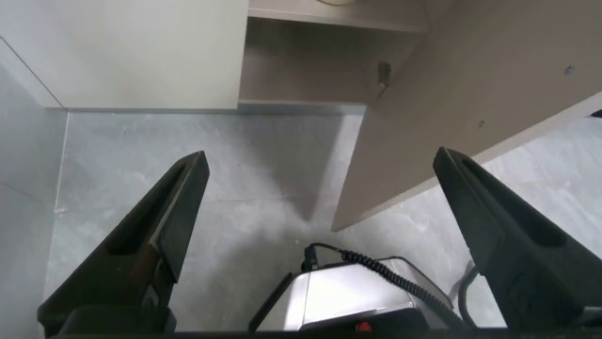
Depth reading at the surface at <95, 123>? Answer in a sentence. The range from the camera to the surface at <95, 123> is 829 mm.
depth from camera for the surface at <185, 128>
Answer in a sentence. The depth at the surface at <185, 128> is 889 mm.
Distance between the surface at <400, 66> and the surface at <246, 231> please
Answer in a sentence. The surface at <400, 66> and the surface at <246, 231> are 580 mm apart.
